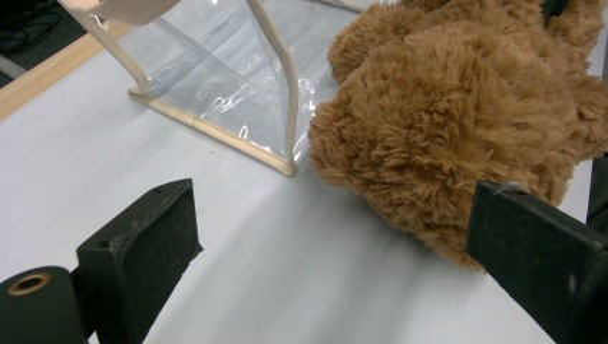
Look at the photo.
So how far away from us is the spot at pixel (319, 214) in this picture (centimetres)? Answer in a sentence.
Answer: The distance between the camera and the spot at pixel (319, 214) comes out to 23.6 centimetres.
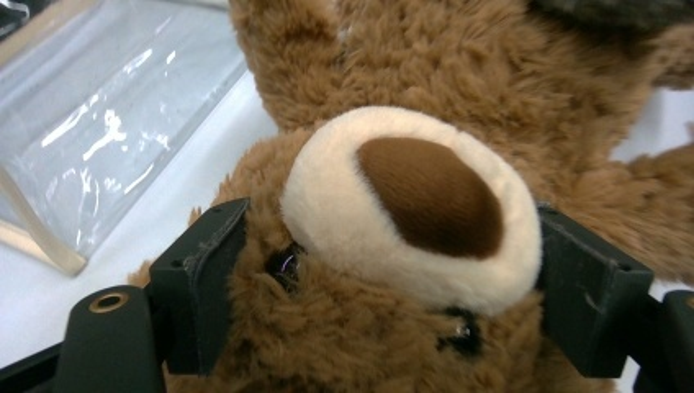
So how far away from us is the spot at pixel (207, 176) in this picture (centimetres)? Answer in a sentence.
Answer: The distance between the camera and the spot at pixel (207, 176) comes out to 22.5 centimetres.
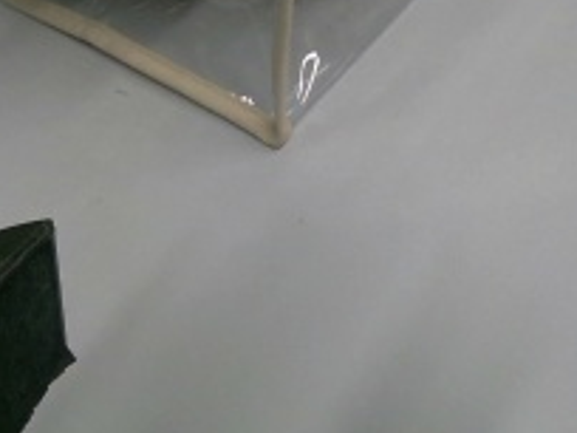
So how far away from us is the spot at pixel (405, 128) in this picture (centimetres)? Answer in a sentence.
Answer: The distance between the camera and the spot at pixel (405, 128) comes out to 26.4 centimetres.
